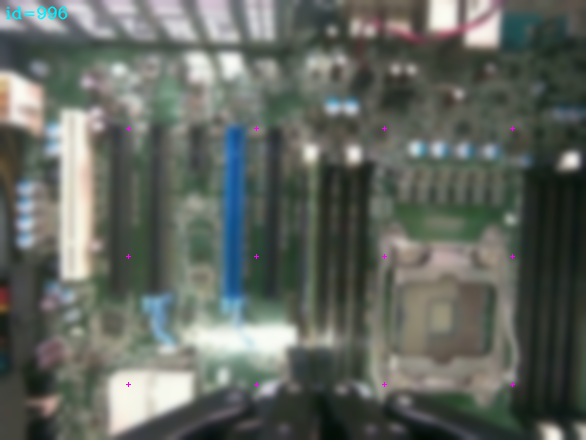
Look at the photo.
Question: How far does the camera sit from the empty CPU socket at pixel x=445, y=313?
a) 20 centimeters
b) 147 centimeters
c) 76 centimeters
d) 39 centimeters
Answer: a)

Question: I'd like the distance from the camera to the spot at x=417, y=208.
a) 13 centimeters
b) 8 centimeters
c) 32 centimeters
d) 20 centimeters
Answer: d)

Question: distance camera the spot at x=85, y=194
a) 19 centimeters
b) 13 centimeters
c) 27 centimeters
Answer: a)

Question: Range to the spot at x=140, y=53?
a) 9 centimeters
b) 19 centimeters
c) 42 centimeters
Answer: b)

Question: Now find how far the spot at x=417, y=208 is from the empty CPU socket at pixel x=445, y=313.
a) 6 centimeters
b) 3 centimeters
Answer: a)

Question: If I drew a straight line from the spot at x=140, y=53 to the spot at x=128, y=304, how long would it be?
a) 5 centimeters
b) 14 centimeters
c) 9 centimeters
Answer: b)

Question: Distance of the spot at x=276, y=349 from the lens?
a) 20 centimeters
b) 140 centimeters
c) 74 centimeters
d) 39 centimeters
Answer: a)

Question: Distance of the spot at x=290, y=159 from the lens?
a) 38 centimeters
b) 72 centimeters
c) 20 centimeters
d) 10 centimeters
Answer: c)

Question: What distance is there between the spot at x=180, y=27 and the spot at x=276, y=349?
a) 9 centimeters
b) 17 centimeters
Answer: b)

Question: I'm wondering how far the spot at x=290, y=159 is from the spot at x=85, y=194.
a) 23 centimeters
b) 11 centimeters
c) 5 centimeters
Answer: b)

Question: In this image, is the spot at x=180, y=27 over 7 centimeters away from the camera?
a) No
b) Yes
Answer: b)

